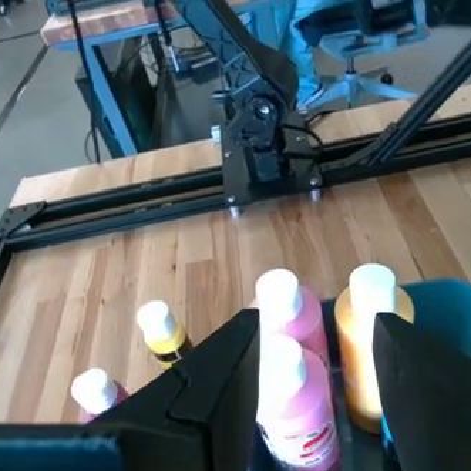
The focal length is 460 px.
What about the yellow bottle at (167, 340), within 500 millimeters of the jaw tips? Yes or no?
yes
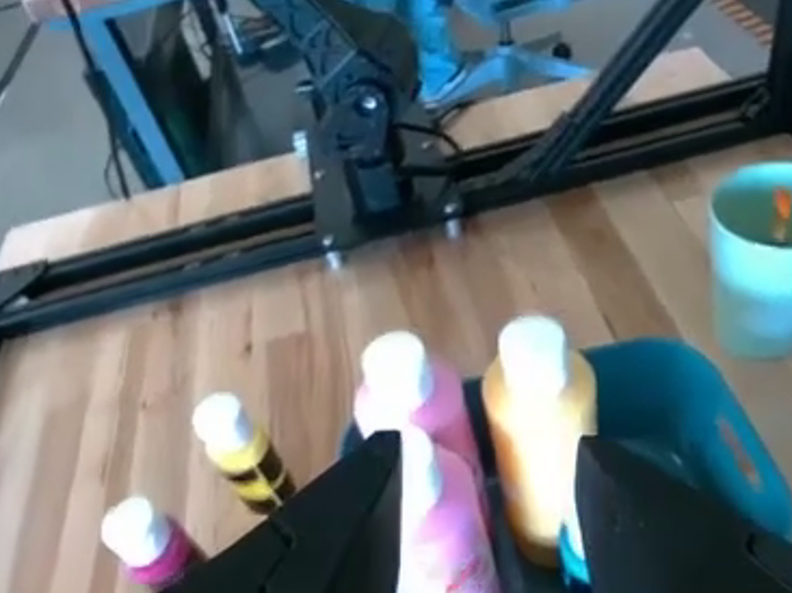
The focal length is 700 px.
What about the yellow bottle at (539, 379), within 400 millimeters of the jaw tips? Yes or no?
yes
